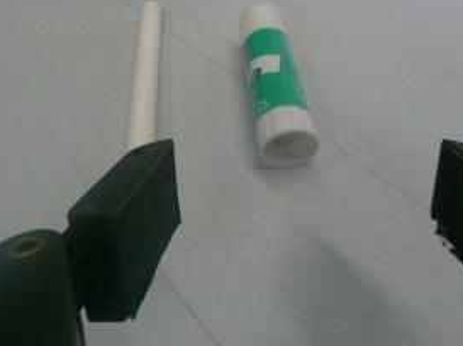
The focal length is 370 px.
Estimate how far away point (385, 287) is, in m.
0.131
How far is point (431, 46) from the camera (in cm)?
21.9
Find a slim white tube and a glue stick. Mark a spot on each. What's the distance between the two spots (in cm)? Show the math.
Slim white tube: at (145, 89), depth ~ 18.4 cm
Glue stick: at (284, 122), depth ~ 14.9 cm
Difference in the image plane ~ 7.1 cm
Depth difference = 18.4 - 14.9 = 3.5 cm
Distance = sqrt(difference in the image plane**2 + depth difference**2) = sqrt(7.1**2 + 3.5**2) = 7.9 cm
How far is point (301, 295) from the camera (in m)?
0.130
